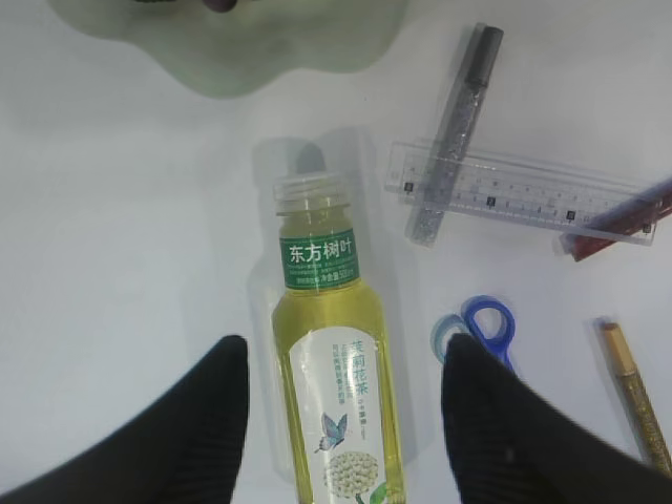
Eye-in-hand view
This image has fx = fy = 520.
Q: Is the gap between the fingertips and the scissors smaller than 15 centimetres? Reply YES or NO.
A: NO
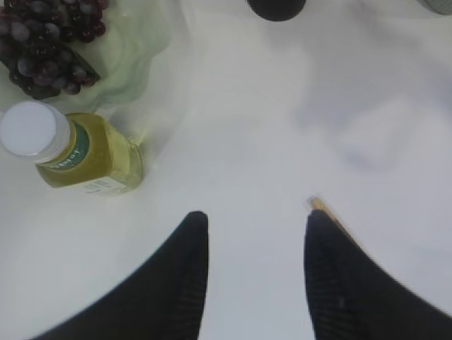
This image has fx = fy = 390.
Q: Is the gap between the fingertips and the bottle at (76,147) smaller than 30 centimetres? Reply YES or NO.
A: YES
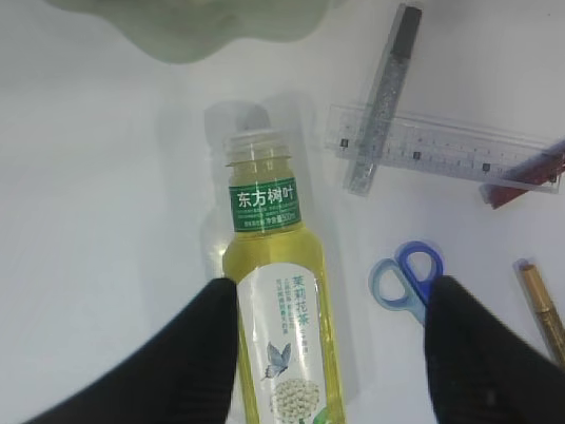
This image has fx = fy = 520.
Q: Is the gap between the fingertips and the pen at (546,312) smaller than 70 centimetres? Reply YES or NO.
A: YES
